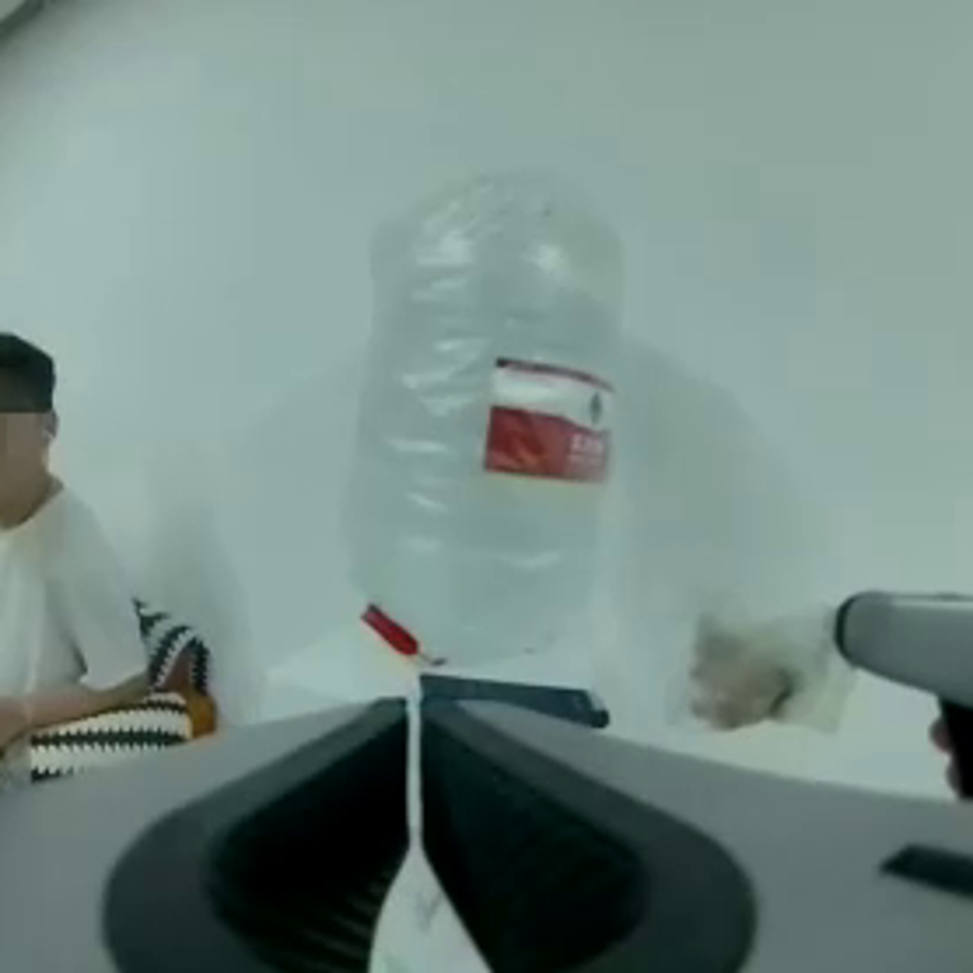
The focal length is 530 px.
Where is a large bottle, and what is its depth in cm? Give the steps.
Position in the image: (481, 460)
Opposite edges: (463, 661), (509, 177)
Span in the image = sqrt((509 - 463)^2 + (661 - 177)^2) = 486 px
Real span ≈ 44.7 cm
Distance from the camera = focal length * real span / span in the image = 530 * 44.7 / 486 = 48.7 cm
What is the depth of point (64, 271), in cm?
123.3
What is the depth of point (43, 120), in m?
1.409
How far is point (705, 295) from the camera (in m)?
0.636
